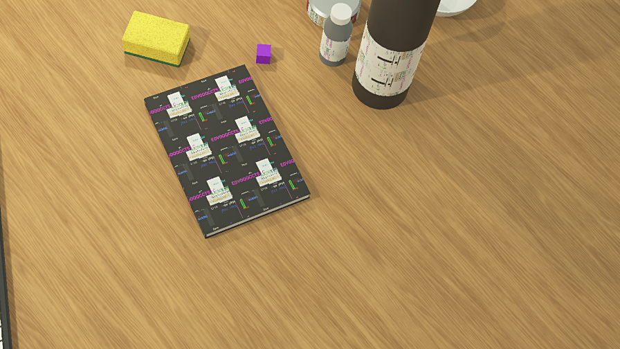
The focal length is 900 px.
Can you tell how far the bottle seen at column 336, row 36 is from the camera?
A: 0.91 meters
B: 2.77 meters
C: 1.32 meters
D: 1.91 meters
C
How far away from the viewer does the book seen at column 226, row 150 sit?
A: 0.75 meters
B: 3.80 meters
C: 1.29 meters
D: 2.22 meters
C
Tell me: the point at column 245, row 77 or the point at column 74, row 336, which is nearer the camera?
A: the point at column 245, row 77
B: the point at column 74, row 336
B
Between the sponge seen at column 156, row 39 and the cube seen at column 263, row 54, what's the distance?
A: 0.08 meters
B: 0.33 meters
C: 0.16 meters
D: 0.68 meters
C
